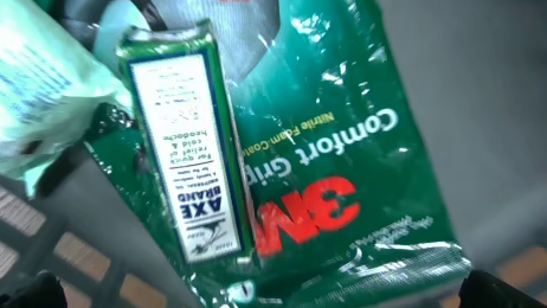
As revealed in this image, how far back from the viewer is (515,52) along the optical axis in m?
0.17

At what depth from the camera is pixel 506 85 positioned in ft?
0.57

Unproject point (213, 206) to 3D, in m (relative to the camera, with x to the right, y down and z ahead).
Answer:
(-0.024, 0.021, 0.151)

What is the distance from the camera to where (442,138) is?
0.601 feet

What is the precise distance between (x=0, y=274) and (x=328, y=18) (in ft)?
0.51

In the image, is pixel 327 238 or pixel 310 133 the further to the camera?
pixel 327 238

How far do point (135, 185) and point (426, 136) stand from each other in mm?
136

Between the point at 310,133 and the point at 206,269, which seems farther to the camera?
the point at 206,269

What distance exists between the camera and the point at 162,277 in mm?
195

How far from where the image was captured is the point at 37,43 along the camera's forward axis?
0.376 feet

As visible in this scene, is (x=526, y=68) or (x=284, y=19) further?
(x=526, y=68)

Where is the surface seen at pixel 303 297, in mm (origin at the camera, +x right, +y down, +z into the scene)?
(16, 77, 205)

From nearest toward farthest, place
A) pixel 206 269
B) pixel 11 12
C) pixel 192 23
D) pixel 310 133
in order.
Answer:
pixel 11 12 < pixel 192 23 < pixel 310 133 < pixel 206 269

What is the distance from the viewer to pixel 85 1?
13.6 centimetres

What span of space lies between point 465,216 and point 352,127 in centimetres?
8.8

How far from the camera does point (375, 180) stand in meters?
0.18

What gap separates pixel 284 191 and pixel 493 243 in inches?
4.81

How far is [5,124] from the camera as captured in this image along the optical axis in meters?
0.12

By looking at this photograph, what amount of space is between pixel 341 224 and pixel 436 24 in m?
0.10

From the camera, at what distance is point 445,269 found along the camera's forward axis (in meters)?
0.20

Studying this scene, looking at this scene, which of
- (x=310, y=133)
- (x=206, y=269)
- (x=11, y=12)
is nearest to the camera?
(x=11, y=12)

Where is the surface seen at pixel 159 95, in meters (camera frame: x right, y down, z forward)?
(-0.038, -0.019, 0.127)
